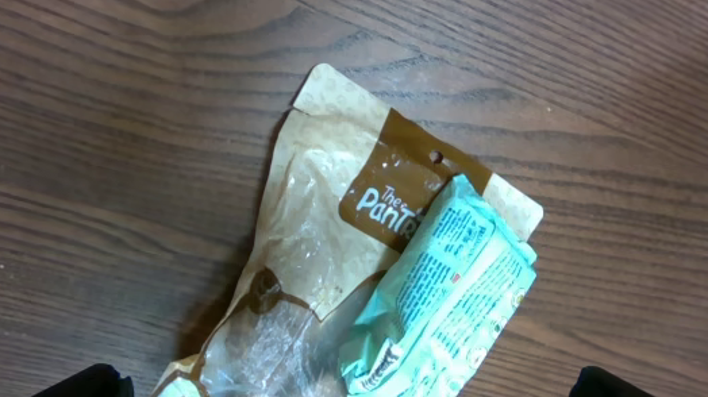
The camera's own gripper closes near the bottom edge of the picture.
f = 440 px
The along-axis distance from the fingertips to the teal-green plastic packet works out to 10.5 cm.
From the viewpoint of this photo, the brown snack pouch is 21.4 cm away.
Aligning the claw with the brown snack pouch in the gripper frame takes 1.4 cm right and 0.8 cm up.
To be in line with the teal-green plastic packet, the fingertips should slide 5.0 cm right.
